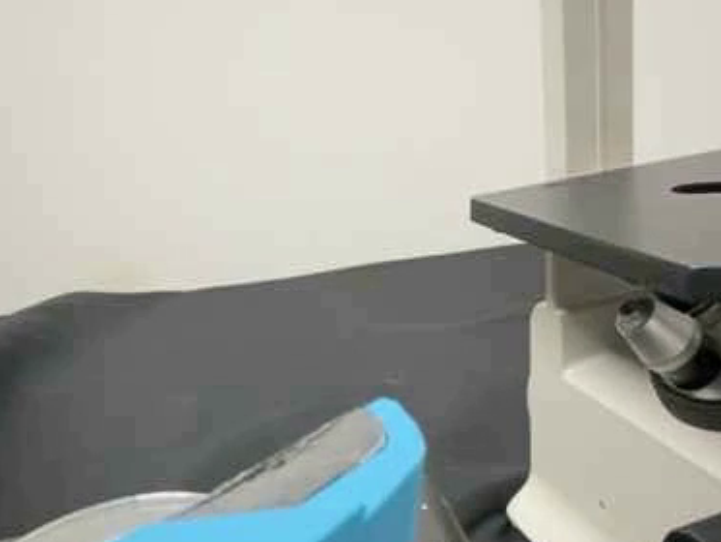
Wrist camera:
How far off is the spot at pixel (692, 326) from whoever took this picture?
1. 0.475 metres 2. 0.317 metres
2
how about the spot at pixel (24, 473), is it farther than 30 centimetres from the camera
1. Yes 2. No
1
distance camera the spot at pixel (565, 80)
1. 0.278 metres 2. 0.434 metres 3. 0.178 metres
2
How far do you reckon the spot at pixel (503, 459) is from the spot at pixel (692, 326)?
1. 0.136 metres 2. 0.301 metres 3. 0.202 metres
3
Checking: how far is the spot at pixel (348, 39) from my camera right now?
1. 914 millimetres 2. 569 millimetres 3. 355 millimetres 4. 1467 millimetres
1
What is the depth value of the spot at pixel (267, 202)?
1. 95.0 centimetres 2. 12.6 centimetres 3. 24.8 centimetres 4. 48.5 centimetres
1
